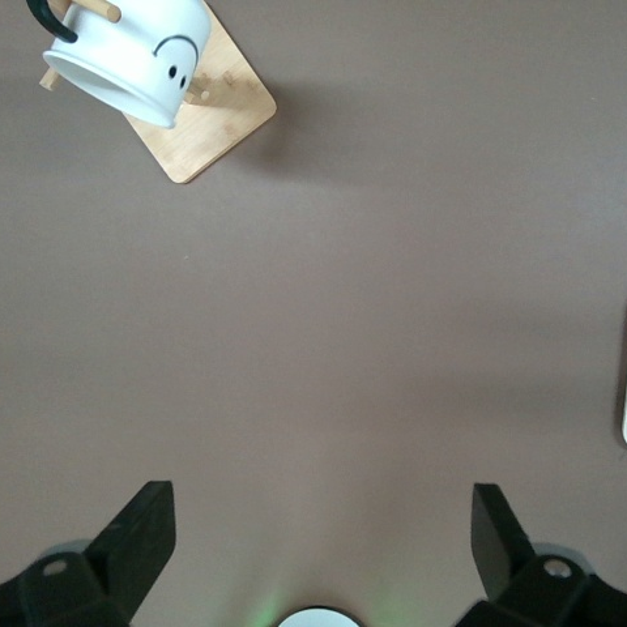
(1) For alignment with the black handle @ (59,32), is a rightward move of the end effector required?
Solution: no
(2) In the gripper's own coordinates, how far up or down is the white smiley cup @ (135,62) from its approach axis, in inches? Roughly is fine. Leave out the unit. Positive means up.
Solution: 9
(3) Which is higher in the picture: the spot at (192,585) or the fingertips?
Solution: the fingertips
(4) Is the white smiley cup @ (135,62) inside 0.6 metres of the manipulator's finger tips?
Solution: yes
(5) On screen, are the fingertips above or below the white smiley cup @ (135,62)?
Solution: below
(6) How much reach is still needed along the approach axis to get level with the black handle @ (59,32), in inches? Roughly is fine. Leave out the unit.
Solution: 7
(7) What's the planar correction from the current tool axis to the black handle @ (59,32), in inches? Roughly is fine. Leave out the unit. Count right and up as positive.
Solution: -7, 9
